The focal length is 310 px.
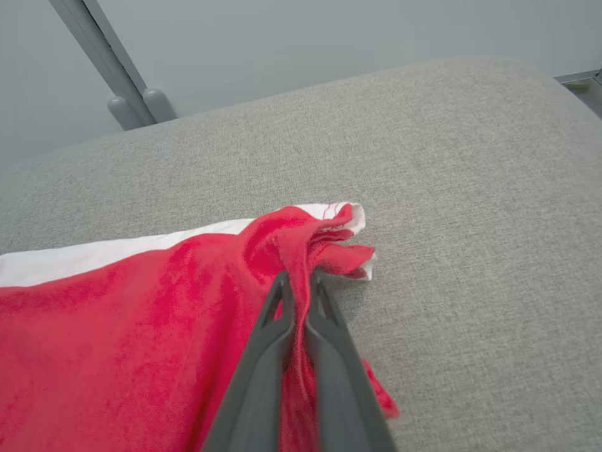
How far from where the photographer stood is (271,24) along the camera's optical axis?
1.729 ft

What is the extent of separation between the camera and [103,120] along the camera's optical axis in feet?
2.03

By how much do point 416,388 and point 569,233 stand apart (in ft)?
0.42

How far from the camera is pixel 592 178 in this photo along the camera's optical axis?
19.6 cm

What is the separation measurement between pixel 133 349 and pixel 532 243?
21.5 centimetres

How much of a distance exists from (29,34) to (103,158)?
1.335 feet

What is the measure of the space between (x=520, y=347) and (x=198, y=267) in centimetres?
15.9

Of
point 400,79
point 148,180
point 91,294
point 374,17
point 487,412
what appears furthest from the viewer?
point 374,17

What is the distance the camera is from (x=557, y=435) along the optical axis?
119mm

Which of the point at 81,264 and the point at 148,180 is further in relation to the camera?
the point at 148,180

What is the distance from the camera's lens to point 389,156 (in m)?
0.22

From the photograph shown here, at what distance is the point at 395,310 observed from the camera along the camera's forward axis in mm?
157

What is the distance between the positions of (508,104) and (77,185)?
35.0cm

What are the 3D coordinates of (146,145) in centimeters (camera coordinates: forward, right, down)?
(27.7, -13.7, -7.1)

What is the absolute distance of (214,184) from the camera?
227 mm

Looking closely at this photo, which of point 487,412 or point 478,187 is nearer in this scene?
point 487,412

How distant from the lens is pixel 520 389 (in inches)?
5.12

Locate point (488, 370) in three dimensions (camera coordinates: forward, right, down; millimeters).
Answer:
(136, 85, 66)

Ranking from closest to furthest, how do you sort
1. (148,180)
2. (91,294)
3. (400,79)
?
(91,294) < (148,180) < (400,79)

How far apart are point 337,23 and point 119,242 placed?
0.52 m

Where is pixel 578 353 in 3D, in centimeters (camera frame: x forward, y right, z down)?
(13.7, 12.8, 5.8)

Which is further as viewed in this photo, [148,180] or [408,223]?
[148,180]

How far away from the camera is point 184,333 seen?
139 millimetres
